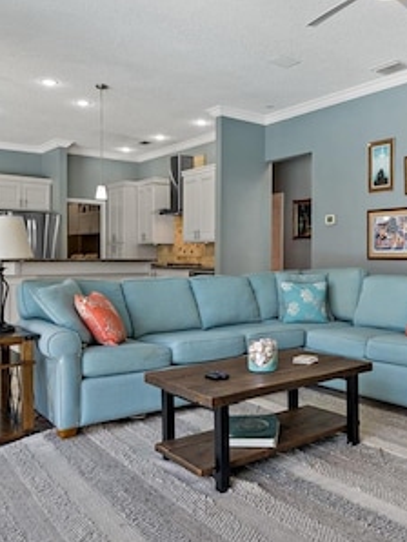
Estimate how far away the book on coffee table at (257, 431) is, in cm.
270.5
